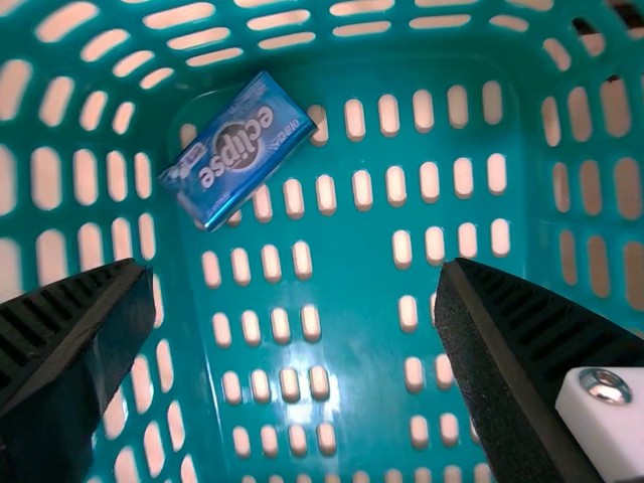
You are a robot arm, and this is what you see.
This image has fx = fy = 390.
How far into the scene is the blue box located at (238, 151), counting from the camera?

approximately 19 centimeters

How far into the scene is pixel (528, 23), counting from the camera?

approximately 16 centimeters

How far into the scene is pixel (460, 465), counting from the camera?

approximately 24 centimeters

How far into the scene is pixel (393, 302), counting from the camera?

approximately 23 centimeters

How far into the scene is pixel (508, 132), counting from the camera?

approximately 21 centimeters

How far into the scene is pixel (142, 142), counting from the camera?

approximately 20 centimeters

